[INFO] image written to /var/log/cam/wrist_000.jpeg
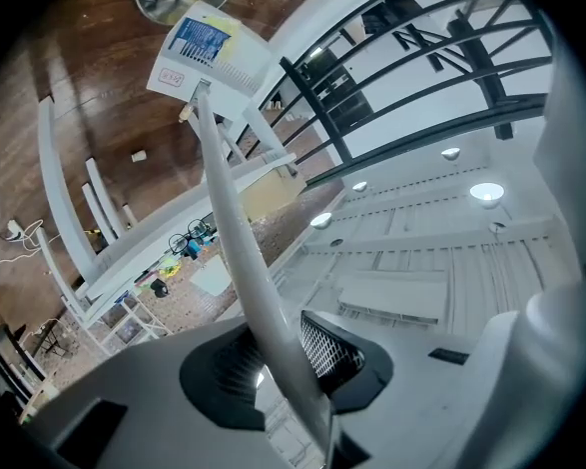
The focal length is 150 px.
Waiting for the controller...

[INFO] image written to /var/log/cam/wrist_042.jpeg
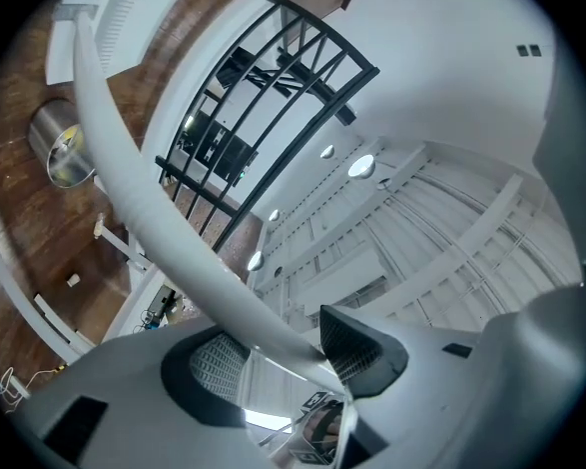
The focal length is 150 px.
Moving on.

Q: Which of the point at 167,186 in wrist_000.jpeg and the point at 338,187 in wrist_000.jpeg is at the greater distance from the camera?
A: The point at 338,187 in wrist_000.jpeg
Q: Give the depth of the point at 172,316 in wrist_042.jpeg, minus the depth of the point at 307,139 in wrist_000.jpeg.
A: -14.3 feet
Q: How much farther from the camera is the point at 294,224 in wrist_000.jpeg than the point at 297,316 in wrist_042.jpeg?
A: 6.0 feet
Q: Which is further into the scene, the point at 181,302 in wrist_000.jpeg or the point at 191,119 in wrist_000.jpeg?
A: The point at 181,302 in wrist_000.jpeg
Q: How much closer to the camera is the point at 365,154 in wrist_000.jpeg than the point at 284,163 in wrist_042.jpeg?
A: 0.5 feet
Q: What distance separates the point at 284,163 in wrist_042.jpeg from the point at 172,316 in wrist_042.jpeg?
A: About 4.0 feet
